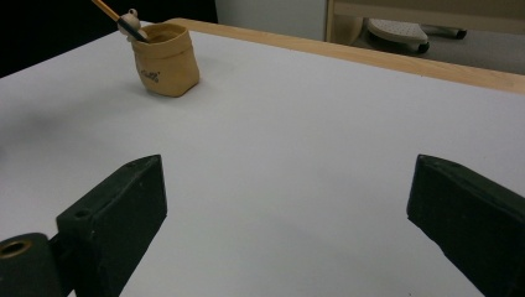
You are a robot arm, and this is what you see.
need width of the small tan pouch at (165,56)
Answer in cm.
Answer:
7.9cm
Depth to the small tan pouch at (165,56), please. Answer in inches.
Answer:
13.0in
